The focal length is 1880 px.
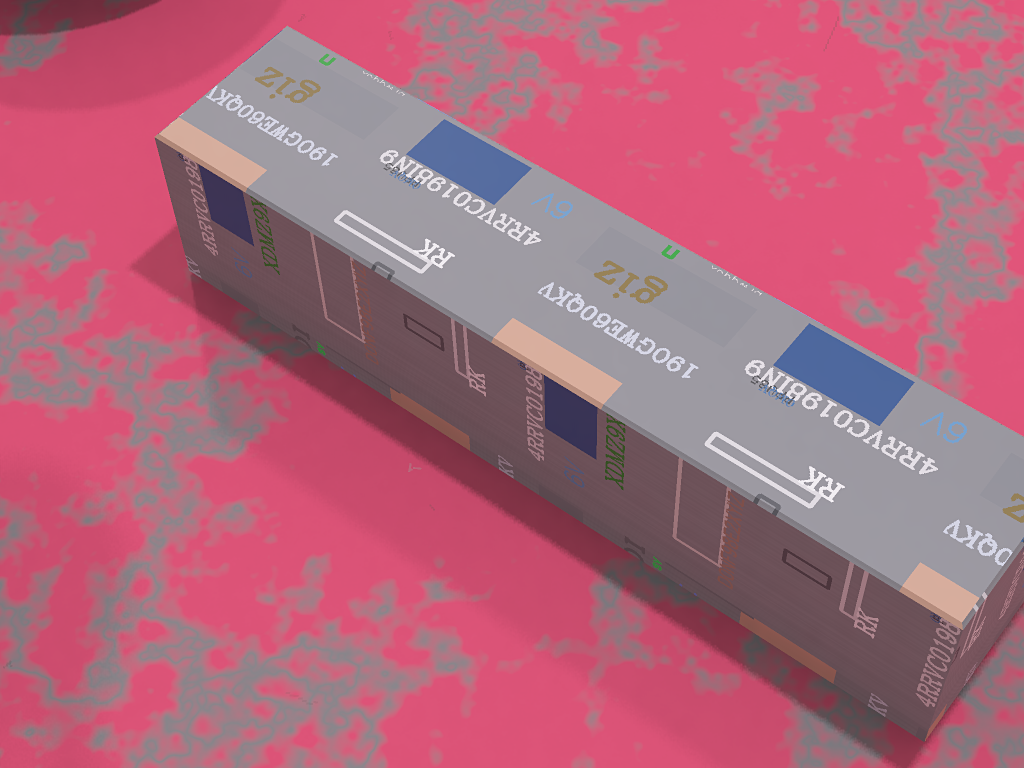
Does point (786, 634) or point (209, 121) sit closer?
point (786, 634)

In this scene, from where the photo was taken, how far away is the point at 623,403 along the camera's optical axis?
14.21 inches

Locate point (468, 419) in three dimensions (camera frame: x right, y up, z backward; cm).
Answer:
(-0.9, -0.8, -40.1)

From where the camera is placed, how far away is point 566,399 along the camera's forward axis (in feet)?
1.21

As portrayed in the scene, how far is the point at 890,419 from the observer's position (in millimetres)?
357

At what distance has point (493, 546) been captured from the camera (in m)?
0.40

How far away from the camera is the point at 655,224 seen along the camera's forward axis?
449 mm

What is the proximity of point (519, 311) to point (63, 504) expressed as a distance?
11.1 centimetres

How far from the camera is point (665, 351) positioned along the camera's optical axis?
0.37m

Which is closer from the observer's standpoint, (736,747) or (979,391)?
(736,747)

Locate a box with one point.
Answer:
(612, 373)

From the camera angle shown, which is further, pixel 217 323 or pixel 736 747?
pixel 217 323

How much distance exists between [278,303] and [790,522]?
137 millimetres

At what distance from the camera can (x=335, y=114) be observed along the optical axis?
0.41m

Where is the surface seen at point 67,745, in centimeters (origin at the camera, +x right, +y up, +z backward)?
(-8.8, -7.2, -37.3)

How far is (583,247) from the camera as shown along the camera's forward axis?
38.4 centimetres

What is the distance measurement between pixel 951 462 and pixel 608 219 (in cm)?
8.7
